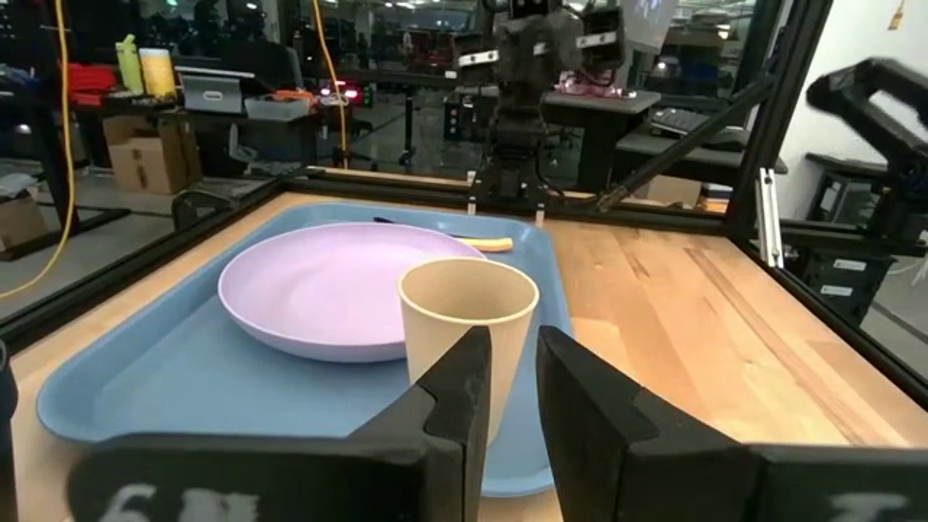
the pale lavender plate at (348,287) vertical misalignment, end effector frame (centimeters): 14 down
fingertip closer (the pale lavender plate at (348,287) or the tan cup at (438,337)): tan cup
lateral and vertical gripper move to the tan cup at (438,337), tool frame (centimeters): 3 to the left; 7 down
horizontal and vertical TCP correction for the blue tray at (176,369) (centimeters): 24 to the left; 14 down
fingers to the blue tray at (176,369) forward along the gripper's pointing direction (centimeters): 22
